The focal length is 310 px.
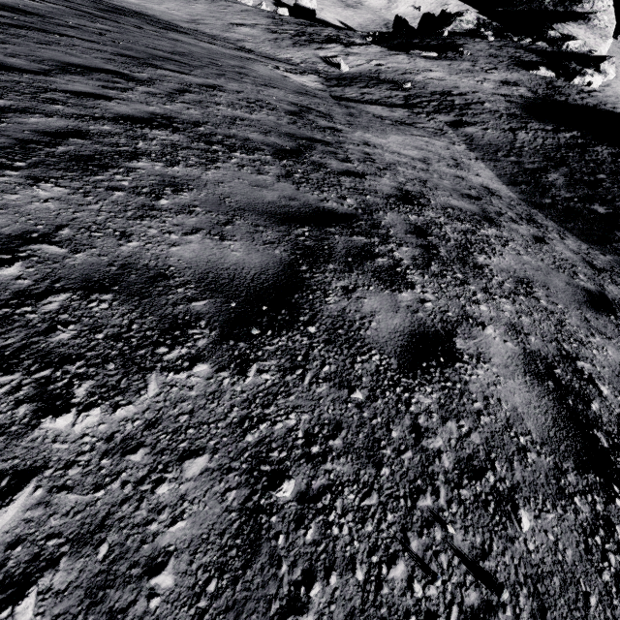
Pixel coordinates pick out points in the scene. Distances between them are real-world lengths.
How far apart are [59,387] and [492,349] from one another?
2669mm

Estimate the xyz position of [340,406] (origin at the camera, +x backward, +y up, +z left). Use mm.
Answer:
(-1584, -493, -156)

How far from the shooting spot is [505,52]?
116 ft

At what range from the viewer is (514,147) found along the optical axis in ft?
48.6

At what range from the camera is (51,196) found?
2305 mm

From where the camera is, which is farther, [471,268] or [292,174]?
[292,174]

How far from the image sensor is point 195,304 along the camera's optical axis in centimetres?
186

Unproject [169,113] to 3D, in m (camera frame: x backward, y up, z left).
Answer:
(-4.99, 3.16, 2.27)

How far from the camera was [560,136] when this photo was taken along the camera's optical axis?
16.8 metres

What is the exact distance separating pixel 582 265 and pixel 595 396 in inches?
185

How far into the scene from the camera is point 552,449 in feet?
5.76

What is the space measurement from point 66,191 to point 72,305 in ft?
4.52

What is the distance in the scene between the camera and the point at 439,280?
3059 millimetres

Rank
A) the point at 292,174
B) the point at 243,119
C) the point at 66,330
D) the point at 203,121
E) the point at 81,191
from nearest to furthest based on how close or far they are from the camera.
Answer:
the point at 66,330 → the point at 81,191 → the point at 292,174 → the point at 203,121 → the point at 243,119

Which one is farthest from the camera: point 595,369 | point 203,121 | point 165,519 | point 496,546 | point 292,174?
point 203,121

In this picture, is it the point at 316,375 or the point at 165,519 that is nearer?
the point at 165,519

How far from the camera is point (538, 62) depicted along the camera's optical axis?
3397 centimetres

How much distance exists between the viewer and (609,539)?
1.43m

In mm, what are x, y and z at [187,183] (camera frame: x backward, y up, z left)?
(-3156, 1287, 1248)

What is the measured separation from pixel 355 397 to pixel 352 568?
0.72 metres

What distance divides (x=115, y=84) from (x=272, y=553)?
23.7 ft

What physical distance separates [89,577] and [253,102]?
9.13 m

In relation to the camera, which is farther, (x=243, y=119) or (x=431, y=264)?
(x=243, y=119)
